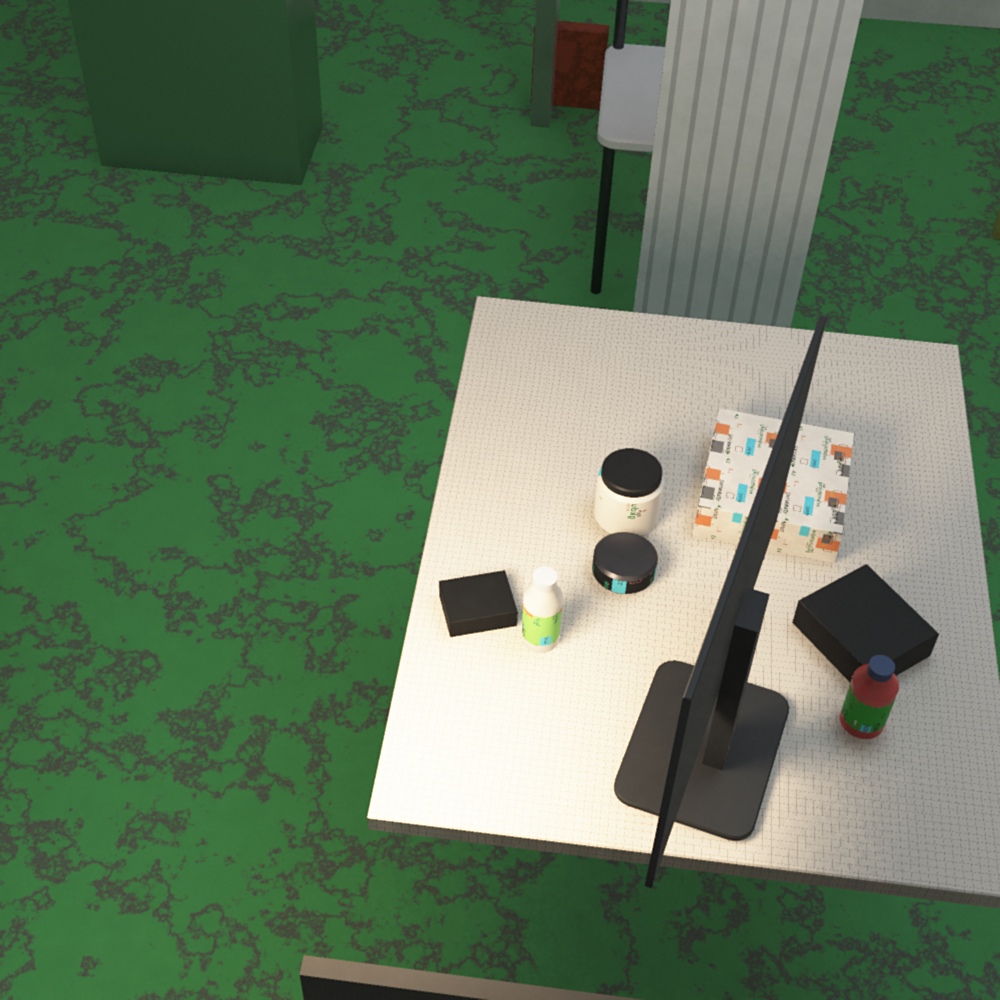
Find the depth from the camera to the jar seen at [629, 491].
From the lens, the jar seen at [629, 491] is about 6 feet away.
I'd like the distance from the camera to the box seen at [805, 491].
From where the picture was taken, the box seen at [805, 491] is about 7 feet away.
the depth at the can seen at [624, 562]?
From the lens, the can seen at [624, 562] is about 6 feet away.
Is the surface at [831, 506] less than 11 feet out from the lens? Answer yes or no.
Yes.
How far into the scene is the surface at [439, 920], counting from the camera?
The camera is separated from the surface at [439, 920] by 9 feet.
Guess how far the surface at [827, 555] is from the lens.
The image puts the surface at [827, 555] at a depth of 7 feet.
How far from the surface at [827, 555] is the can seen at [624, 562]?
The segment joining the can seen at [624, 562] and the surface at [827, 555] has a length of 1 foot.
